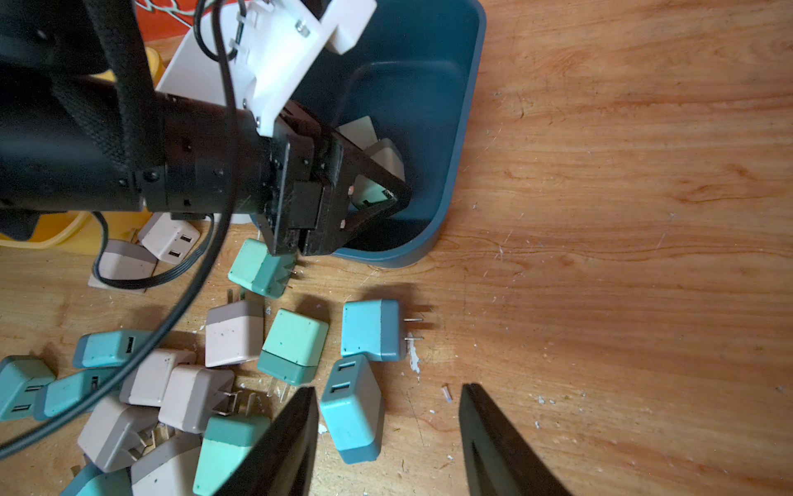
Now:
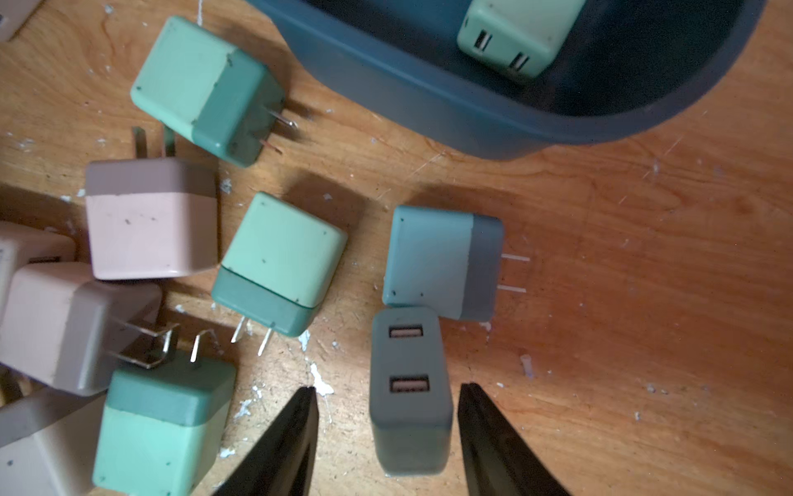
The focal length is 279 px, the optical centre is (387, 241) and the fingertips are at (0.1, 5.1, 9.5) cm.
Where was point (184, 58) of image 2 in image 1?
[250, 254]
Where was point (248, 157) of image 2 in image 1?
[278, 293]
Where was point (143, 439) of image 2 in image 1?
[219, 458]
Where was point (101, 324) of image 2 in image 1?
[206, 390]
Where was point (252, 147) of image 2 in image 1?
[279, 287]
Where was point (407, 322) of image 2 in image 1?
[348, 363]
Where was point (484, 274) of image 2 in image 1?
[390, 330]
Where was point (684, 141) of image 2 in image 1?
[514, 232]
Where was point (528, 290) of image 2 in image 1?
[437, 340]
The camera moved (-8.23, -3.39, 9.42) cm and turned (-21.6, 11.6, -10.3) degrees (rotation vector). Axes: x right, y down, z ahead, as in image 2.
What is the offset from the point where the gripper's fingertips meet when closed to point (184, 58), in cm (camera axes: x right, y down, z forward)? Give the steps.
Same point in image 1: (250, 254)
Lens distortion: small, but non-square pixels can throw off triangulation
Estimated depth ≈ 11.2 cm
Right of the camera ≈ -8.2 cm
Down from the camera ≈ -6.9 cm
From the fingertips = (right, down, depth) - fingertips = (-8.2, -6.9, 11.2) - (0.1, 5.1, 9.5) = (-8.3, -12.0, 1.7) cm
Is that point where the fingertips would close? no
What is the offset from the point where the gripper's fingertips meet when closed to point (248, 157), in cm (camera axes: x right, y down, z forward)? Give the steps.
Same point in image 1: (278, 293)
Lens distortion: small
With the camera's turn undone = (278, 293) rotated by (21.6, -11.6, 10.3) degrees = (205, 158)
Parallax in x = 205 - 248 = -43 px
Pixels from centre = 205 - 387 = -182 px
Depth = (focal length · move right - pixels from centre · move ahead) / parallax = (279 · (-8.23) - (-182) · 9.42) / (-43) = (-2296.17 - (-1714.44)) / (-43) = -581.73 / (-43) = 13.5 cm
Right of the camera ≈ -6.7 cm
Down from the camera ≈ -3.7 cm
From the fingertips = (right, down, depth) - fingertips = (-6.7, -3.7, 13.5) - (0.1, 5.1, 9.5) = (-6.8, -8.8, 4.0) cm
Is that point where the fingertips would close? no
